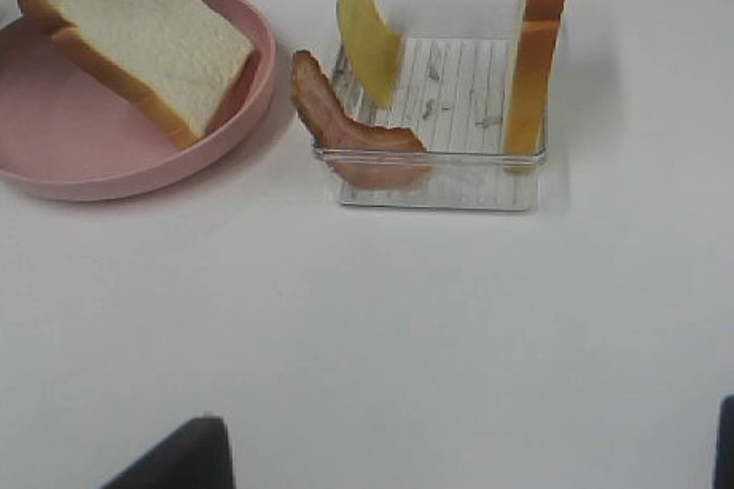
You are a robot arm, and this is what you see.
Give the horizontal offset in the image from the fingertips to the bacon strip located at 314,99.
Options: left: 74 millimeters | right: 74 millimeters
left: 74 millimeters
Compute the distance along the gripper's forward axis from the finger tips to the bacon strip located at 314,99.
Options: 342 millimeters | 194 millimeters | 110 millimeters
342 millimeters
